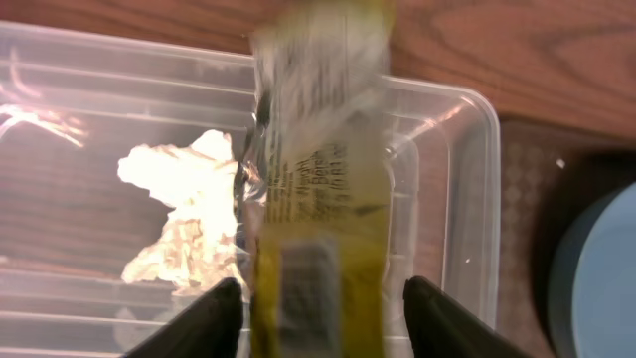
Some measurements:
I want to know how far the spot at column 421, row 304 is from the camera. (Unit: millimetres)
~75mm
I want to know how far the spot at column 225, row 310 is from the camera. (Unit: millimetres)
~79mm
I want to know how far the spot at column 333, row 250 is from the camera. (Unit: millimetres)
~86mm
